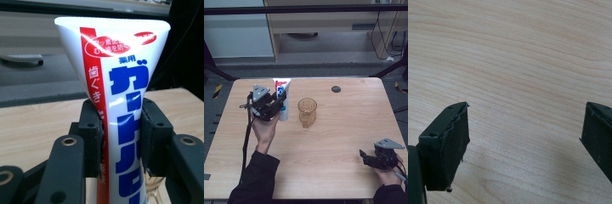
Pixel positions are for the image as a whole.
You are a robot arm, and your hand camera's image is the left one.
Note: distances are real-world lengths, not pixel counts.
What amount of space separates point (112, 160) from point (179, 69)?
159.3 cm

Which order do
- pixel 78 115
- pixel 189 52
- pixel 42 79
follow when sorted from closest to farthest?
pixel 78 115
pixel 189 52
pixel 42 79

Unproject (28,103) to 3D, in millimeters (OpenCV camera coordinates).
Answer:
(-575, 9, 1427)

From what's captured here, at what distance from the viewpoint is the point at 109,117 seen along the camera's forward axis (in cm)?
8.5

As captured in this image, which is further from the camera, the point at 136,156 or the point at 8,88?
the point at 8,88

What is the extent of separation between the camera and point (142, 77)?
8.5 cm

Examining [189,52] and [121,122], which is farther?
[189,52]

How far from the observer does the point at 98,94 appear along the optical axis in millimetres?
84

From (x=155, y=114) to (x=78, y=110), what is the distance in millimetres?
379

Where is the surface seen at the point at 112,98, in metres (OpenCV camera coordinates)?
(0.005, -0.001, 0.084)

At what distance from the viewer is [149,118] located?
0.084 meters

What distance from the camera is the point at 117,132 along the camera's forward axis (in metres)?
0.086

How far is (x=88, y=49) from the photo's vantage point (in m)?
0.081

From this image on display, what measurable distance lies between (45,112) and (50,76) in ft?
4.819

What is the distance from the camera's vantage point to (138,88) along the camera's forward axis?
86 millimetres

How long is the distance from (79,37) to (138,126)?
4.9 cm

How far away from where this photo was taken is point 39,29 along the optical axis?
1.275m
